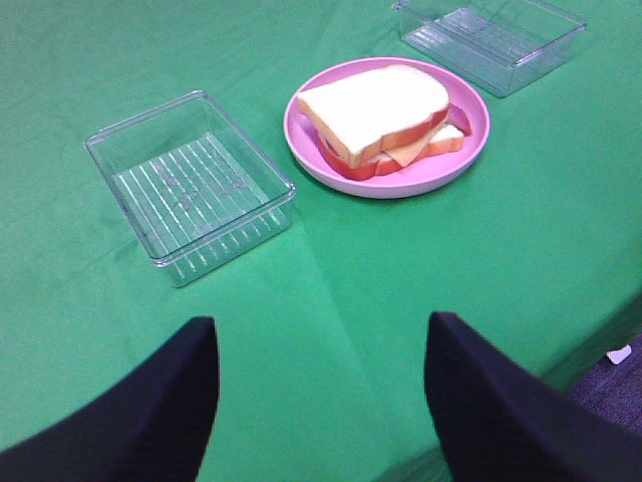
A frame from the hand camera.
Prompt: Would pixel (x=273, y=217) be more than 70 centimetres from the camera in this shot?
Response: No.

Prompt: Which one is closer up, pixel (x=27, y=179) or pixel (x=143, y=293)?
Response: Pixel (x=143, y=293) is nearer the lens.

Prompt: Quick check: how far is pixel (x=105, y=368) from pixel (x=299, y=200) (cm)? A rough figure will do.
Response: Roughly 22 centimetres.

Prompt: What's the distance from my viewpoint to pixel (x=105, y=368) (cm)? A rough figure will do.
Response: I'd estimate 38 centimetres.

Prompt: Estimate how far from the lens pixel (x=379, y=288) is. Use cm. A rough figure will do.
Response: 42 centimetres, roughly.

